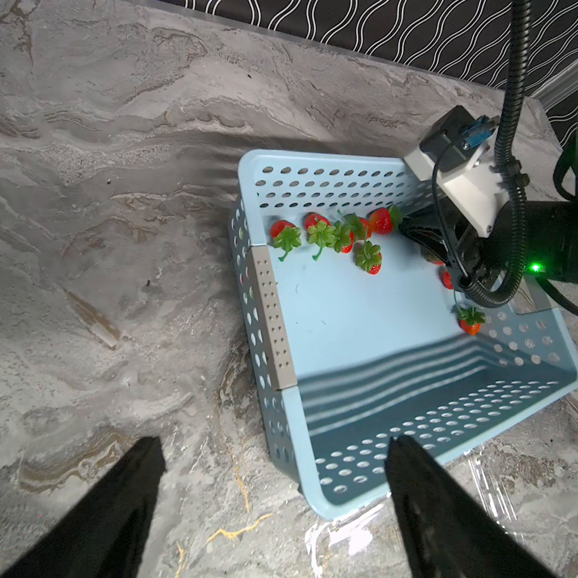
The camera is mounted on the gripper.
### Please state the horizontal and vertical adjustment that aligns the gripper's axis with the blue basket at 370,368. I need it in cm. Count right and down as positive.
+8.6, +12.4

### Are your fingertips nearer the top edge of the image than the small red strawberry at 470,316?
no

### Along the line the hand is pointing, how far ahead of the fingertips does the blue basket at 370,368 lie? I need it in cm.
17.3

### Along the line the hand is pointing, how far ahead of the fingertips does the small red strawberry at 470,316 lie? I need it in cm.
24.1

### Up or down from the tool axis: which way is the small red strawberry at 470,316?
down

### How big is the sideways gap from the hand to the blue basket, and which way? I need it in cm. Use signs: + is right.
+8.6

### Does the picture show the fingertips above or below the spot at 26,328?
below

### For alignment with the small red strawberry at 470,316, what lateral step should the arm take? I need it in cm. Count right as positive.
+21.4

